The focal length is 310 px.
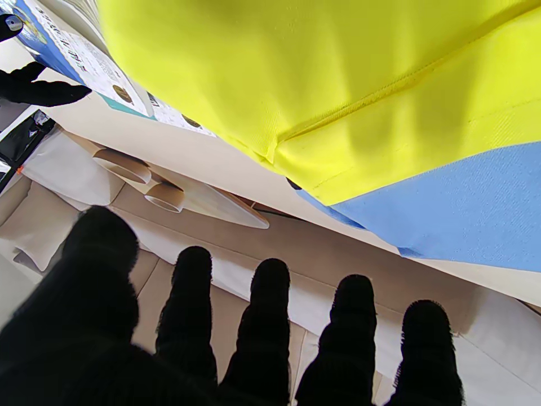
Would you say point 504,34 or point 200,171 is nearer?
point 504,34

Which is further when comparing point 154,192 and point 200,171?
point 154,192

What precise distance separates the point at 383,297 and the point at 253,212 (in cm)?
29.1

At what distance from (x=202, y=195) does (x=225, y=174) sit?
19.2cm

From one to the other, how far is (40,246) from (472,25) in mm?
982

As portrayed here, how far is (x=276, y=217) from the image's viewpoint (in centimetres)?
62.9

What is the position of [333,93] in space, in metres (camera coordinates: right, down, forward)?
(0.031, -0.054, 0.155)

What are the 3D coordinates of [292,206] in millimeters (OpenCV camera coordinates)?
(36, 6, 511)

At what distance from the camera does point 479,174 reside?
0.163m

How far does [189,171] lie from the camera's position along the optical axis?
0.615 meters

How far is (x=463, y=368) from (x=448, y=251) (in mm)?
313

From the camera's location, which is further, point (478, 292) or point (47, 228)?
point (47, 228)

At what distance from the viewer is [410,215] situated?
22.3 cm

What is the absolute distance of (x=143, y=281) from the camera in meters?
0.681

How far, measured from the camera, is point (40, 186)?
0.895 metres

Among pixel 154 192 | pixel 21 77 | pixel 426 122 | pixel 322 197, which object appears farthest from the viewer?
pixel 154 192

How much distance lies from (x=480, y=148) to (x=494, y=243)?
0.305 ft

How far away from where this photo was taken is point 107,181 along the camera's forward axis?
2.812 ft

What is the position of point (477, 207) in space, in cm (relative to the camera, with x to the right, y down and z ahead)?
(12.1, 0.3, 18.3)

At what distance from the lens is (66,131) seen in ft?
3.096

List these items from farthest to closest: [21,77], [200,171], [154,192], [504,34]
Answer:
[154,192] > [200,171] > [21,77] > [504,34]

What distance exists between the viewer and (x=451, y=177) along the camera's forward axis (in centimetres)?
17.5
